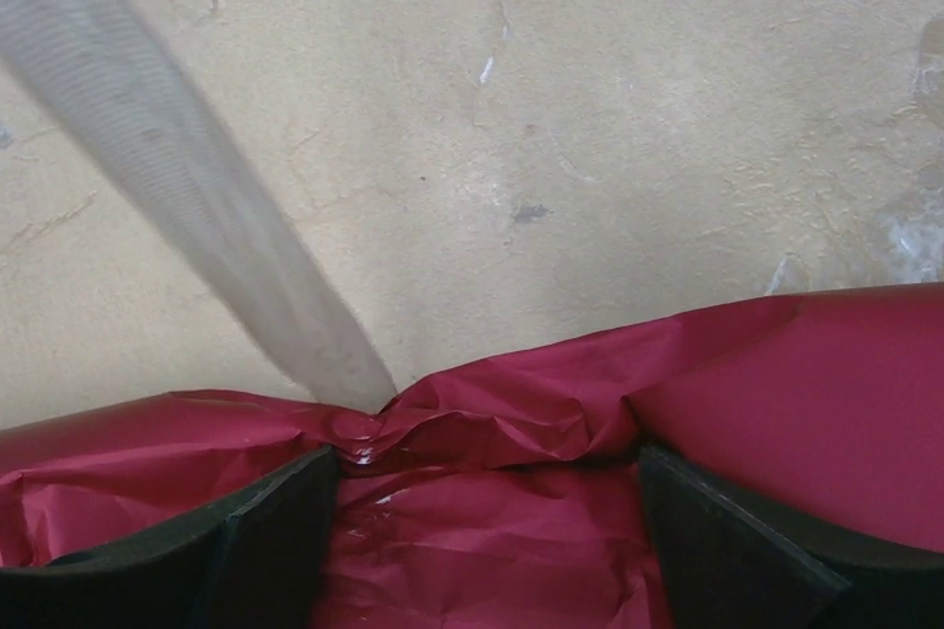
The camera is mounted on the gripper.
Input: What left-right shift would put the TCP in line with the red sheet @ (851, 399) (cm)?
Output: Right by 7.5 cm.
